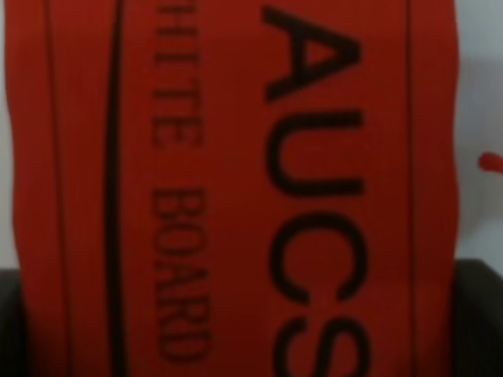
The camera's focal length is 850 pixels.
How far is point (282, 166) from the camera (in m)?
0.098
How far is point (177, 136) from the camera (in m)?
0.097
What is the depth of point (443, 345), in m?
0.100
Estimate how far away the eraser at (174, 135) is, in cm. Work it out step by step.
Actual size ≈ 5.1 cm
Endpoints: (11, 135), (453, 135)
Size in the image = 453 - 11 = 442 px
Depth = focal length × actual size / size in the image = 850 × 5.1 / 442 = 9.8 cm
